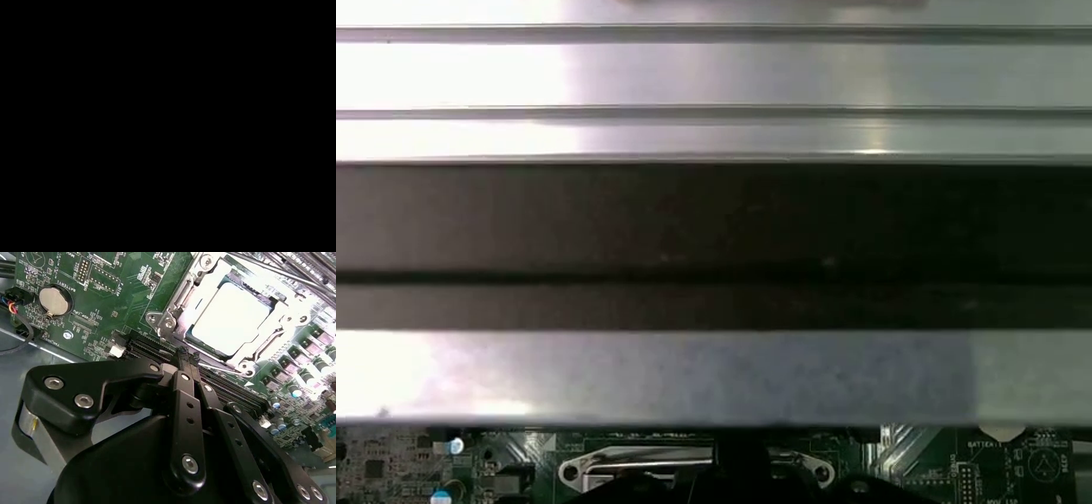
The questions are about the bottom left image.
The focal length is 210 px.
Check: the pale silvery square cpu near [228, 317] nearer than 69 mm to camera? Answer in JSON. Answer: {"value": false}
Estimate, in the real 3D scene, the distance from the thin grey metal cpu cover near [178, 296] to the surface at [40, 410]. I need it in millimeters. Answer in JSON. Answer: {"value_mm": 108}
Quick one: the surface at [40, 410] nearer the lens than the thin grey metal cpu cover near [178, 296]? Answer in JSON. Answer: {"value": true}
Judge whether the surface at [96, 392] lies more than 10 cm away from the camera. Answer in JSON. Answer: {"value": false}
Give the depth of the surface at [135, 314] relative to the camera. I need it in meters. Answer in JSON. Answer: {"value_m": 0.154}
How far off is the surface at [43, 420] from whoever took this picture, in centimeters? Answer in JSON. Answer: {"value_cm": 7.0}
